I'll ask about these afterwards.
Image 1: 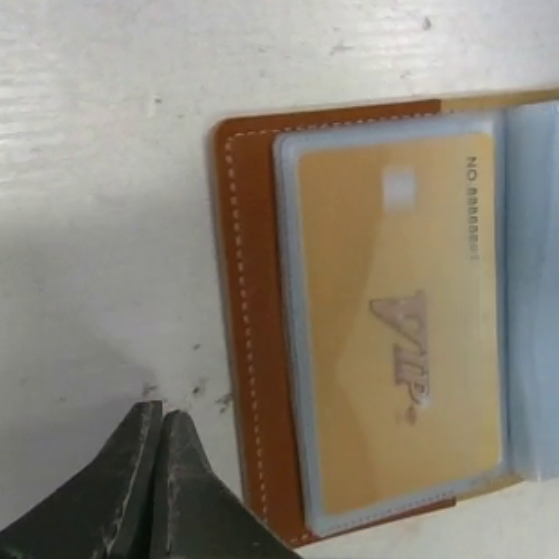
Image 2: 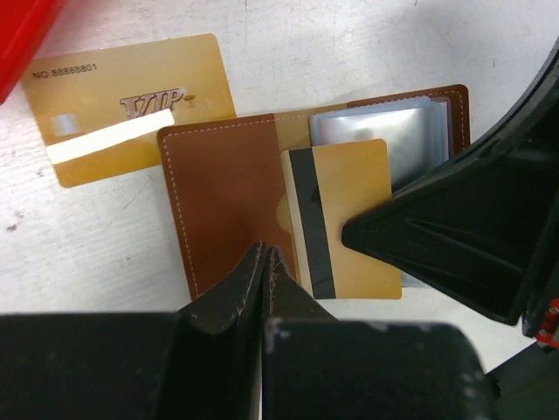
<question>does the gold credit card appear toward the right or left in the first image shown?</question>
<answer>right</answer>
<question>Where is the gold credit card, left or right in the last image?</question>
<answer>left</answer>
